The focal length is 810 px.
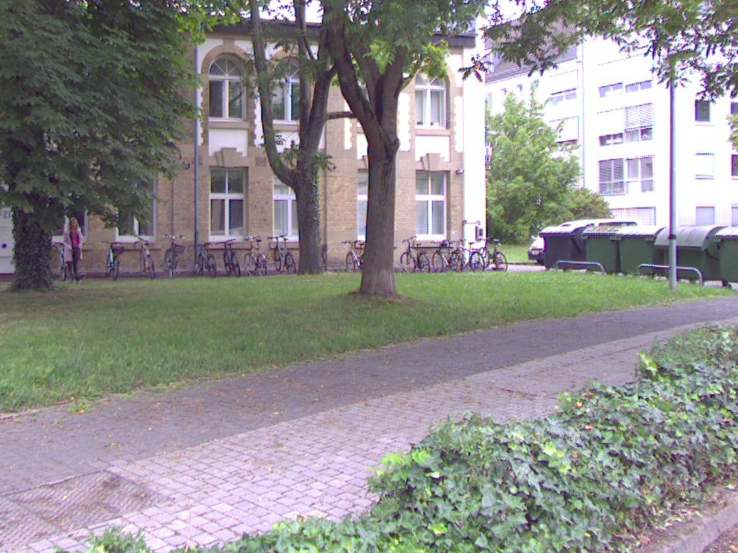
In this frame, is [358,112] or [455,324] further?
[358,112]

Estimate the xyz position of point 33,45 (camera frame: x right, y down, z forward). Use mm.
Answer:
(-4142, -2767, 9402)

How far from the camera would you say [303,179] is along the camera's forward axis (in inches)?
778

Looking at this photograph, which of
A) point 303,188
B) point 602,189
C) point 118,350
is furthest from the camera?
point 602,189

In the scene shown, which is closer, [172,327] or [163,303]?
[172,327]

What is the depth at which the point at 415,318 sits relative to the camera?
1098 centimetres

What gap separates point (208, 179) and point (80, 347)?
55.3 ft

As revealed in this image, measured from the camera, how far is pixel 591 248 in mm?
23626

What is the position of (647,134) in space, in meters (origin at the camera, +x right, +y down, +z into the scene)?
(16.81, -8.53, 53.32)

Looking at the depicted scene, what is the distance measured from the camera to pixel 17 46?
938 cm

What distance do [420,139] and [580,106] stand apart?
1297 inches

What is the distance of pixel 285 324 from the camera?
10481 mm

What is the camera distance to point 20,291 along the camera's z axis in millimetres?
15296

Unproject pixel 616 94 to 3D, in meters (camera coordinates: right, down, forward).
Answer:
(15.51, -11.31, 54.81)

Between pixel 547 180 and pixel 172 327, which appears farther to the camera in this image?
pixel 547 180

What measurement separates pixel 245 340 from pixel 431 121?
66.5ft

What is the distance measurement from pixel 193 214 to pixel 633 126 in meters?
37.3

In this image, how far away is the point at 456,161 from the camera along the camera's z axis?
28033 millimetres

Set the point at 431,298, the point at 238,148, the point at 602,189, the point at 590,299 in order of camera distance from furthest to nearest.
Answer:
the point at 602,189, the point at 238,148, the point at 590,299, the point at 431,298

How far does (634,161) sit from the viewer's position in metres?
54.4

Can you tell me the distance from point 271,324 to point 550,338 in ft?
10.9

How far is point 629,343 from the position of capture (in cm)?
952

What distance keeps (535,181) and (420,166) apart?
1658 cm
